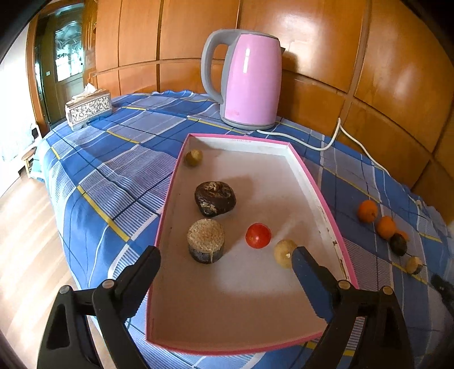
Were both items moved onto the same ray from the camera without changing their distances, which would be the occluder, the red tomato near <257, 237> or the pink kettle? The red tomato
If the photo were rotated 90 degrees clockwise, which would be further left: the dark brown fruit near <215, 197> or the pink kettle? The dark brown fruit
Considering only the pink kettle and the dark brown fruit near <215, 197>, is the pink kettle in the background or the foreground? The background
